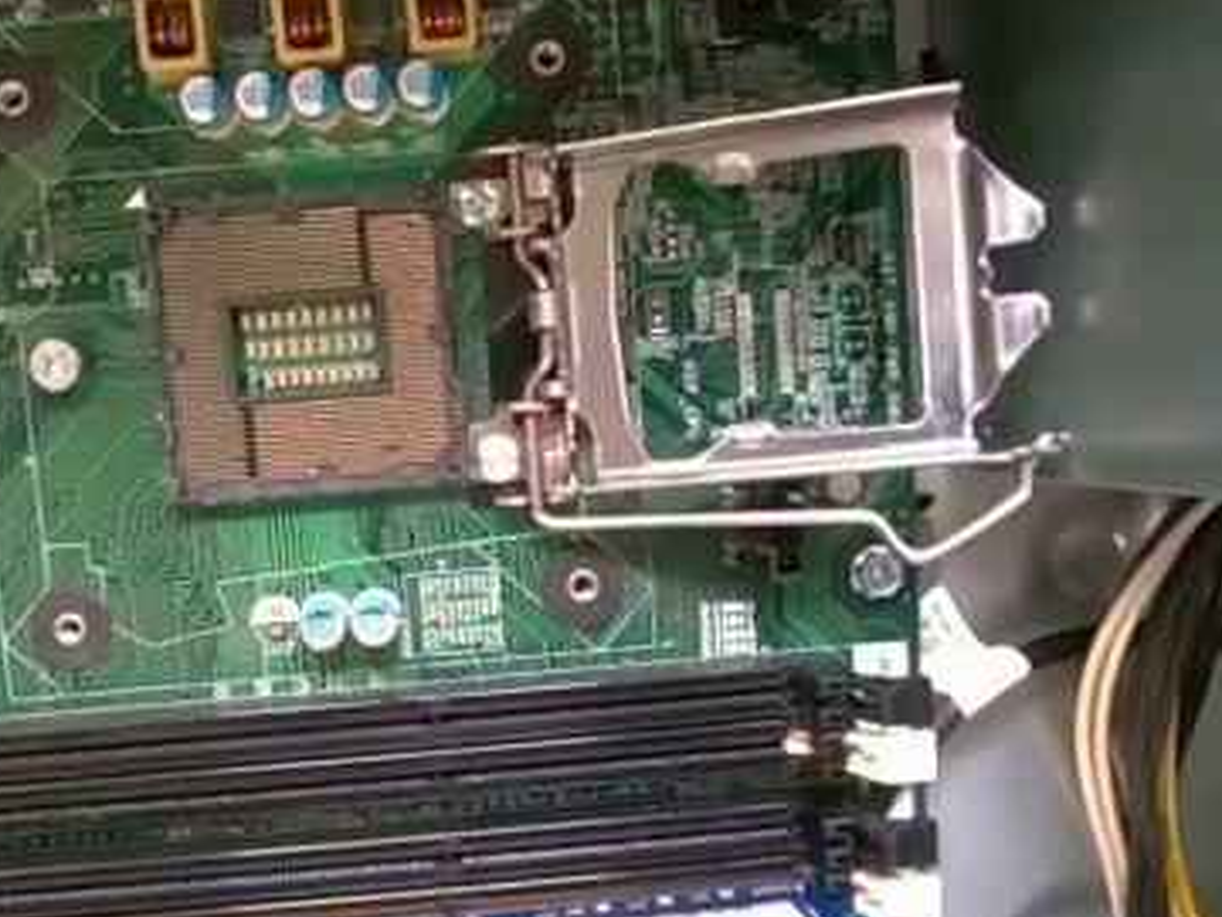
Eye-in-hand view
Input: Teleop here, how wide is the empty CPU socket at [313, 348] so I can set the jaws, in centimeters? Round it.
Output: ~4 centimeters
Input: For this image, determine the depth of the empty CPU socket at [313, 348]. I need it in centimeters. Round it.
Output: ~19 centimeters
